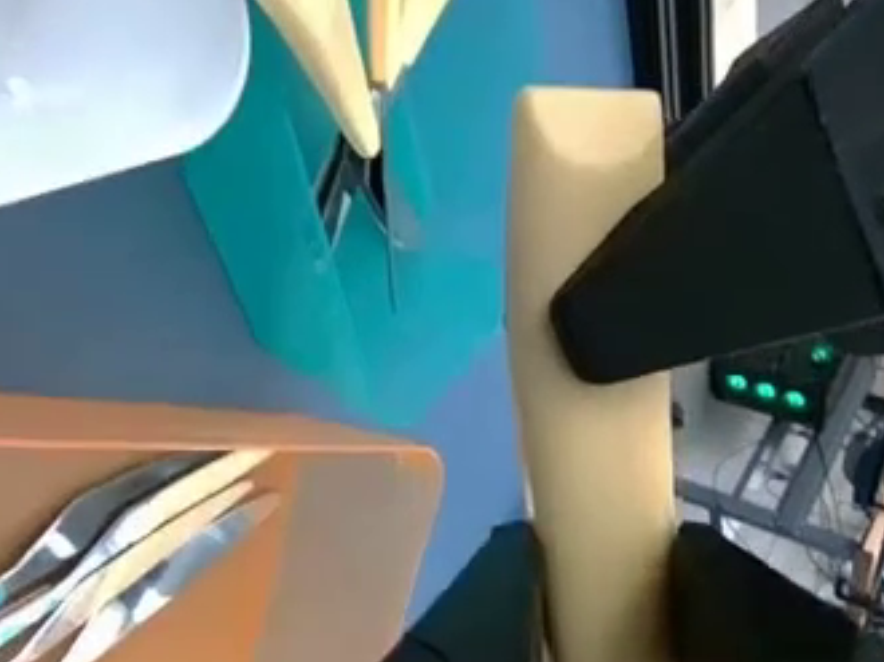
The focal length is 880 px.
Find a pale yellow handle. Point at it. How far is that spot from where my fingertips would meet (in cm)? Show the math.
Where the fingertips would meet: pixel (591, 573), depth ~ 10.9 cm
Pale yellow handle: pixel (585, 132), depth ~ 8.6 cm
Forward = object depth - fingertip depth = 8.6 - 10.9 = -2.3 cm
Right of the fingertips ~ -0.3 cm
Down from the fingertips ~ -4.7 cm
Distance = sqrt(forward**2 + right**2 + down**2) = sqrt((-2.3)**2 + (-0.3)**2 + (-4.7)**2) = 5.2 cm
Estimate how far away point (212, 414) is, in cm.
30.3
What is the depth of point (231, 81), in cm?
19.3
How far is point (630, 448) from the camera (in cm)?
9.8
